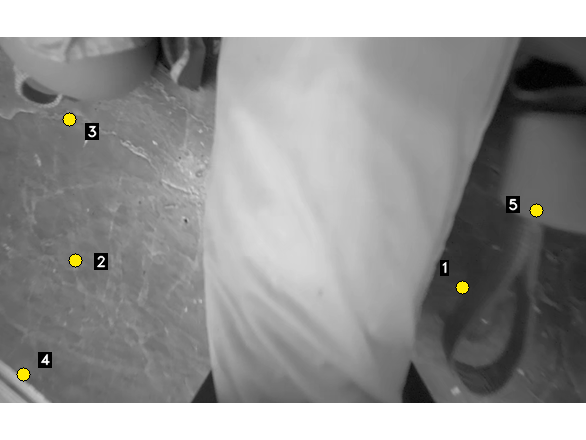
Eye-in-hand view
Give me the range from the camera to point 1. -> It's roughly 11.1 cm from the lens.
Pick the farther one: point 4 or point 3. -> Point 4 lies farther out.
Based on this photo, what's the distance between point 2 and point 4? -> Straight line: 9.0 cm.
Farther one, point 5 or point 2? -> Point 2.
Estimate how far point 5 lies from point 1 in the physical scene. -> Looks like 5.4 cm.
